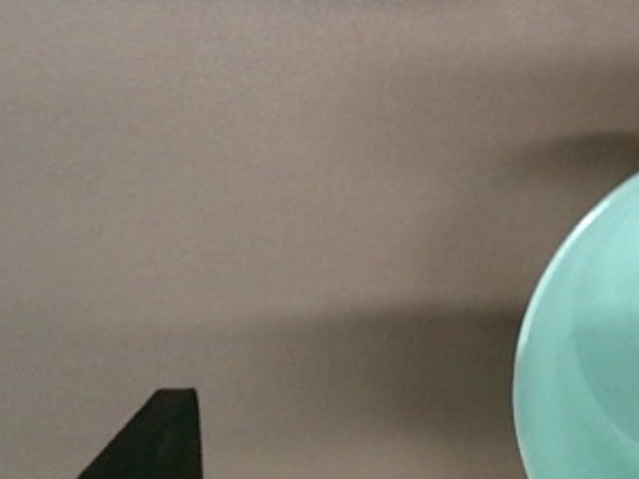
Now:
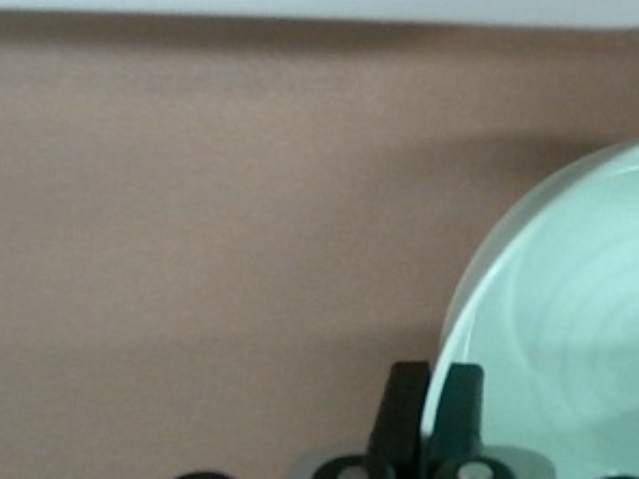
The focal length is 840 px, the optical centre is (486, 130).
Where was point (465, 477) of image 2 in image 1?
on the gripper
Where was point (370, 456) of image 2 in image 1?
on the gripper
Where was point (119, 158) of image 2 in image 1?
[278, 64]
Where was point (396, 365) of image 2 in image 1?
on the gripper
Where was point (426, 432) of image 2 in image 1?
on the gripper
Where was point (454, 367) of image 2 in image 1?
on the gripper
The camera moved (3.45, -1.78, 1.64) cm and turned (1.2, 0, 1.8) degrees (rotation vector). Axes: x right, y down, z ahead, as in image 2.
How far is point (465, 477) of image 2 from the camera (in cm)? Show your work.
Match in image 1: it moves with the camera, so can't triangulate
Depth ≈ 11.7 cm
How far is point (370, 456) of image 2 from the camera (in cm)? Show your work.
Match in image 1: it moves with the camera, so can't triangulate
Depth ≈ 12.3 cm
